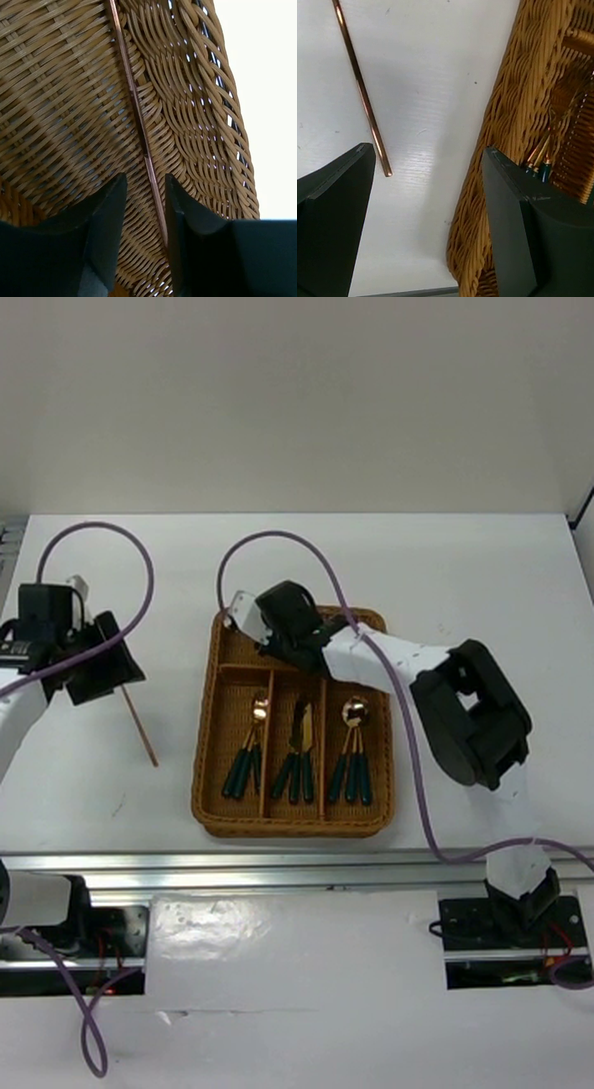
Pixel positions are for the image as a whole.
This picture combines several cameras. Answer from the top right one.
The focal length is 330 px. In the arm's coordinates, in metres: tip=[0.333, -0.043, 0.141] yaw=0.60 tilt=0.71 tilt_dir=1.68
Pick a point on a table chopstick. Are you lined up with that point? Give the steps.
Table chopstick: at (355, 69)
Where the gripper would land if it went straight down: (371, 94)
Error right in the picture ≈ -0.011 m
Error up in the picture ≈ 0.022 m
Picture right, in the arm's axes = (cos(yaw), sin(yaw)) = (cos(0.60), sin(0.60)) = (0.825, 0.565)
Picture up, in the arm's axes = (-sin(yaw), cos(yaw)) = (-0.565, 0.825)
Move = error right * picture right + error up * picture up = -0.011 * (0.825, 0.565) + 0.022 * (-0.565, 0.825) = (-0.022, 0.012) m
Goal = tip + move = (0.333, -0.043) + (-0.022, 0.012) = (0.311, -0.031) m
Length of the move = sqrt((-0.022)^2 + 0.012^2) = 0.025 m
Lined up (within 0.02 m)? 0.025 >= 0.02, so no
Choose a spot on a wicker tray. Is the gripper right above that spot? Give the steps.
Wicker tray: at (522, 79)
Where the gripper would land if it went straight down: (371, 94)
Error right in the picture ≈ 0.112 m
Error up in the picture ≈ 0.014 m
Picture right, in the arm's axes = (cos(yaw), sin(yaw)) = (cos(0.60), sin(0.60)) = (0.825, 0.565)
Picture up, in the arm's axes = (-sin(yaw), cos(yaw)) = (-0.565, 0.825)
Move = error right * picture right + error up * picture up = 0.112 * (0.825, 0.565) + 0.014 * (-0.565, 0.825) = (0.084, 0.075) m
Goal = tip + move = (0.333, -0.043) + (0.084, 0.075) = (0.417, 0.032) m
Length of the move = sqrt(0.084^2 + 0.075^2) = 0.113 m
Lined up (within 0.02 m)? 0.113 >= 0.02, so no
